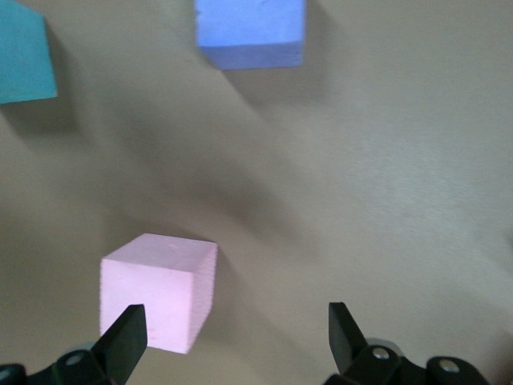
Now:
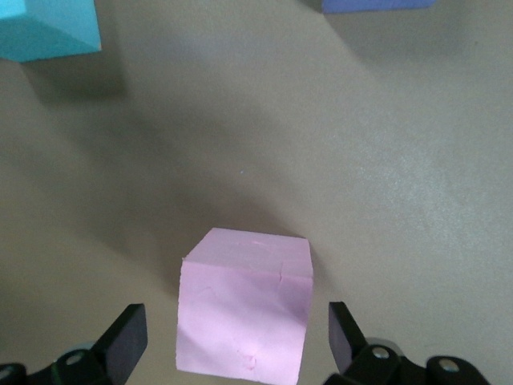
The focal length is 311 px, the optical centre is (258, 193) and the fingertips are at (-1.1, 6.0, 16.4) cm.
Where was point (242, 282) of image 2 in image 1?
[144, 274]
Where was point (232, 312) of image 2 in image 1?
[138, 296]
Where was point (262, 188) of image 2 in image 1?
[182, 203]
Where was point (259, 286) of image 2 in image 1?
[156, 277]
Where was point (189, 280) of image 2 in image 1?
[108, 273]
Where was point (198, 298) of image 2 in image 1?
[114, 286]
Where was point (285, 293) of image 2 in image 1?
[175, 283]
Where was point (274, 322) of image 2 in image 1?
[168, 304]
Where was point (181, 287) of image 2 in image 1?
[102, 278]
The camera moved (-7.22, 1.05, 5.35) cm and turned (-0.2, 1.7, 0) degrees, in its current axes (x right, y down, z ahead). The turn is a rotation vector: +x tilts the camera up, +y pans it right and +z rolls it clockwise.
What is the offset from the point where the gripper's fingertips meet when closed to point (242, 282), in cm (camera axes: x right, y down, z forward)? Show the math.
Same point in image 1: (144, 274)
Lens distortion: small
Without the rotation = (144, 274) rotated by (0.2, -1.7, 0) degrees = (134, 274)
Parallax in x = 134 − 242 = -108 px
Pixels from centre = 134 − 258 = -124 px
Depth = (focal length × move right − pixels from centre × move ahead) / parallax = (311 × (-7.22) − (-124) × 5.35) / (-108) = (-2245.42 − (-663.4)) / (-108) = -1582.02 / (-108) = 14.6 cm
Right of the camera = (x − centre x) × depth / focal length = (242 − 258) × 14.6 / 311 = -0.8 cm
Down from the camera = (y − centre y) × depth / focal length = (282 − 193) × 14.6 / 311 = 4.2 cm
Offset = (right, down, depth) − fingertips = (-0.8, 4.2, 14.6) − (-1.1, 6.0, 16.4) = (0.3, -1.8, -1.8) cm
If I closed now, would that point be between the fingertips? no
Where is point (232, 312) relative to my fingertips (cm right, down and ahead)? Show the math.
Same point in image 1: (138, 296)
Lens distortion: small
Without the rotation = (138, 296) rotated by (0.2, -1.7, 0) degrees = (127, 296)
Parallax in x = 127 − 232 = -105 px
Pixels from centre = 127 − 258 = -131 px
Depth = (focal length × move right − pixels from centre × move ahead) / parallax = (311 × (-7.22) − (-131) × 5.35) / (-105) = (-2245.42 − (-700.85)) / (-105) = -1544.57 / (-105) = 14.7 cm
Right of the camera = (x − centre x) × depth / focal length = (232 − 258) × 14.7 / 311 = -1.2 cm
Down from the camera = (y − centre y) × depth / focal length = (312 − 193) × 14.7 / 311 = 5.6 cm
Offset = (right, down, depth) − fingertips = (-1.2, 5.6, 14.7) − (-1.1, 6.0, 16.4) = (-0.1, -0.4, -1.7) cm
If I closed now, would that point be between the fingertips? yes
